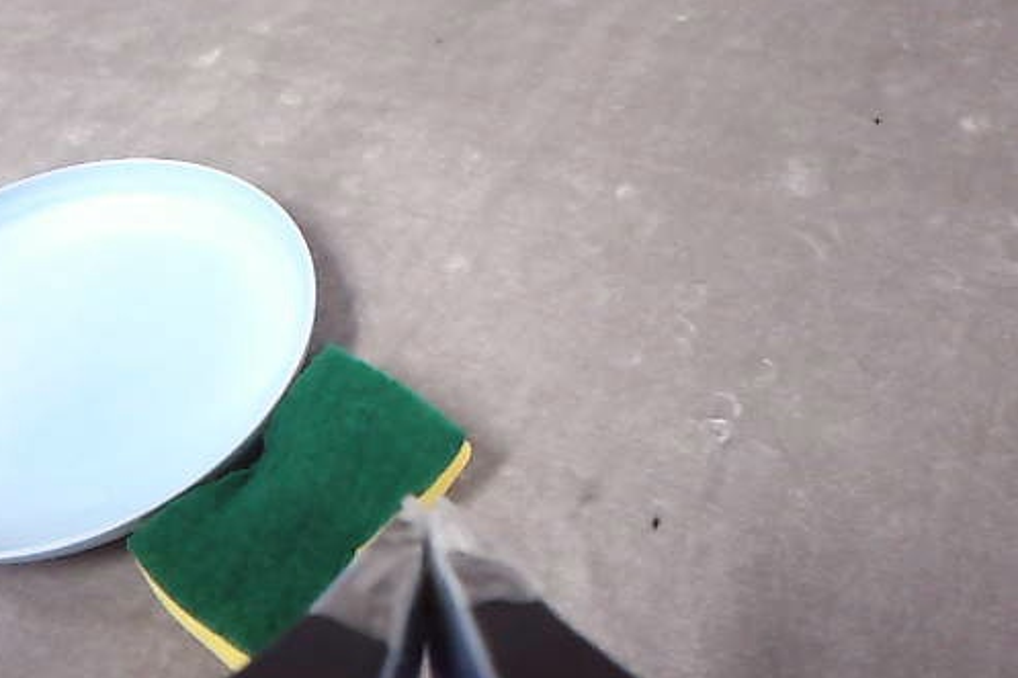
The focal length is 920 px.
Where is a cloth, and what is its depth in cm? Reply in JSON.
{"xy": [302, 498], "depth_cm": 29.4}
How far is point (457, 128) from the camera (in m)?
0.455
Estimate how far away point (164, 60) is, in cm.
51.9
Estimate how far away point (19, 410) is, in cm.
36.5
